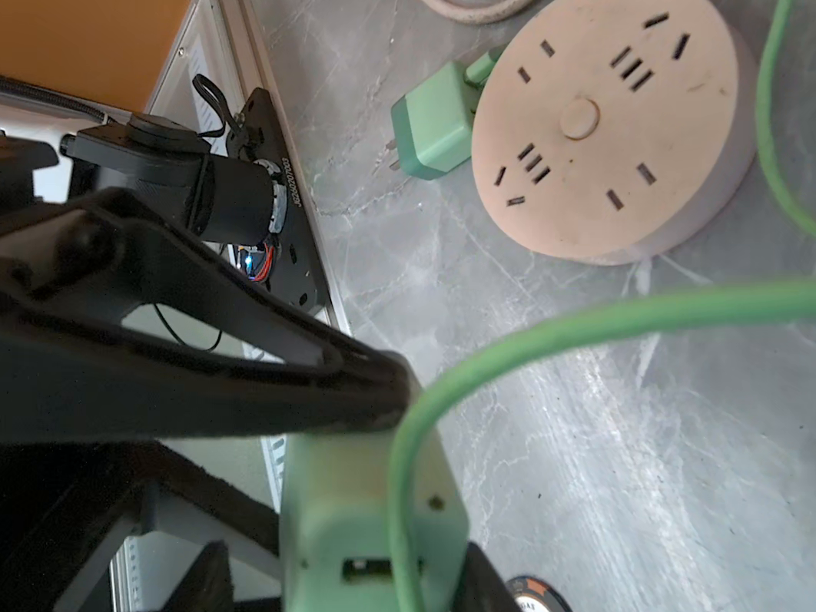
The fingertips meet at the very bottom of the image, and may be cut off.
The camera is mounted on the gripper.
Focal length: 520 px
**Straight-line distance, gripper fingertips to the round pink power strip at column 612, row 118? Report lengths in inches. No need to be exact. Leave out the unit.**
7

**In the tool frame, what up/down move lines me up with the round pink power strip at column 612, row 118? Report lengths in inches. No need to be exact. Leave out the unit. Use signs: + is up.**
2

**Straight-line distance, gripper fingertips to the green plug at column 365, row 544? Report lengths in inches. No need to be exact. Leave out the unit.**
1

